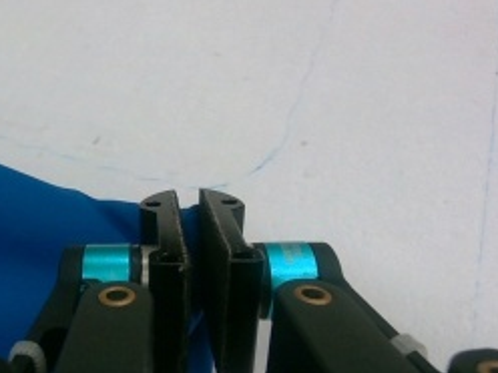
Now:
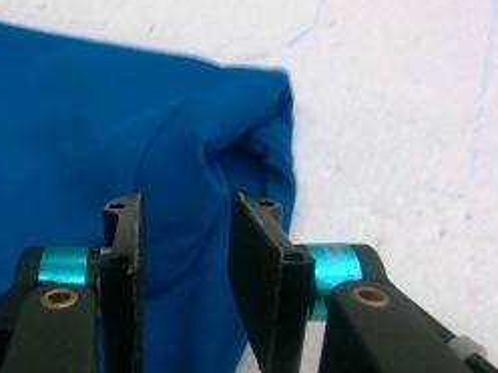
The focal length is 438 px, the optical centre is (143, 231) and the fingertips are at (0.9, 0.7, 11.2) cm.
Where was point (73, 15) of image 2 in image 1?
[10, 113]
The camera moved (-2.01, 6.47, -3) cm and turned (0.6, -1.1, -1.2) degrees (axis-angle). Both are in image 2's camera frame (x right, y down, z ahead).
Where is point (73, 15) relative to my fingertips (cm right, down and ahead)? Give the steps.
In image 1: (10, 113)
Lens distortion: small
With the camera's turn undone = (10, 113) rotated by (-0.6, 1.1, 1.2) degrees = (22, 116)
Shift in y = 116 - 15 = 101 px
Pixels from centre = 116 - 231 = -115 px
Depth = (focal length × move down - pixels from centre × move ahead) / shift = (438 × 6.47 - (-115) × (-3)) / 101 = (2833.86 - 345) / 101 = 2488.86 / 101 = 24.6 cm
Right of the camera ≈ -4.0 cm
Down from the camera ≈ -12.3 cm
From the fingertips = (right, down, depth) - fingertips = (-4.0, -12.3, 24.6) - (0.9, 0.7, 11.2) = (-4.9, -13.0, 13.4) cm
Would closing now pinch that exact spot? no
